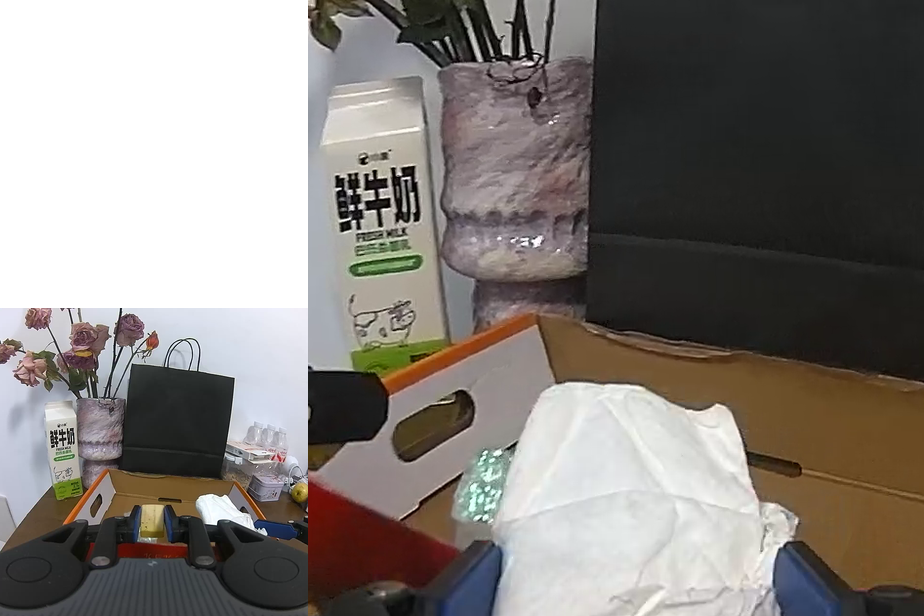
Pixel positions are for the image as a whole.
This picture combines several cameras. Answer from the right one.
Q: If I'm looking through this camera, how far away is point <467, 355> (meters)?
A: 0.426 m or so.
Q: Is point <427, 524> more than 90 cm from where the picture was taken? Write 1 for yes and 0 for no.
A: 0
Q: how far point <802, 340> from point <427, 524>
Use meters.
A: Best guess: 0.235 m.
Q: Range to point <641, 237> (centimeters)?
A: Maybe 44.7 cm.
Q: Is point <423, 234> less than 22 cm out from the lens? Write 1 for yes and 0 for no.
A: 0
